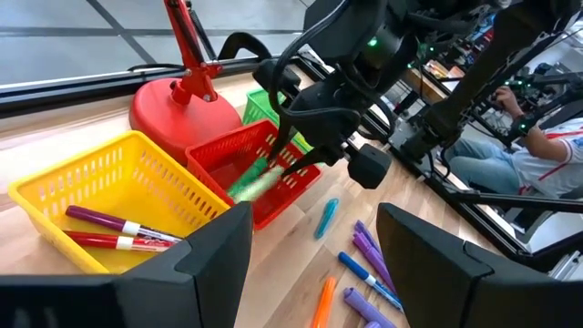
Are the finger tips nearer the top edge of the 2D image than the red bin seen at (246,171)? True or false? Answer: False.
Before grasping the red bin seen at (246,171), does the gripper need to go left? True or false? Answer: true
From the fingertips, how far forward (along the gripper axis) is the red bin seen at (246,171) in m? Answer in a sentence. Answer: Only counting the approach direction, the red bin seen at (246,171) is forward of the fingertip plane by 0.267 metres.
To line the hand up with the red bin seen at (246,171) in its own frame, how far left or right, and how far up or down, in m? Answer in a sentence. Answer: The sideways and vertical offset from the gripper's axis to the red bin seen at (246,171) is 0.073 metres to the left and 0.084 metres down.
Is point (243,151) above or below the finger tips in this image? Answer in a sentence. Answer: In the image, point (243,151) is above the finger tips.
